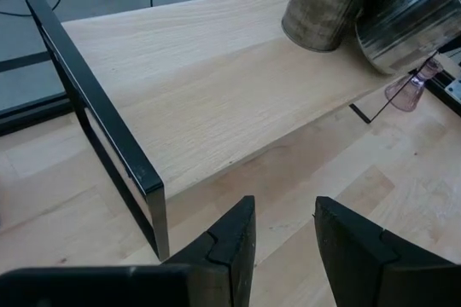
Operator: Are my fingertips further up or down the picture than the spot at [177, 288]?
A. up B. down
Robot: A.
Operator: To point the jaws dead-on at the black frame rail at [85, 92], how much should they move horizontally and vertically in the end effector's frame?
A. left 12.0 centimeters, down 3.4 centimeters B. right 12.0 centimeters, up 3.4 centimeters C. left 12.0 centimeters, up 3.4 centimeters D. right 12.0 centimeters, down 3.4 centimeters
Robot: C.
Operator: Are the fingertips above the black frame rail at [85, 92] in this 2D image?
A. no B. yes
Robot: A.
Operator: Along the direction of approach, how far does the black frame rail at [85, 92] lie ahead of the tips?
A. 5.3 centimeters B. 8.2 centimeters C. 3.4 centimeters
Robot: B.
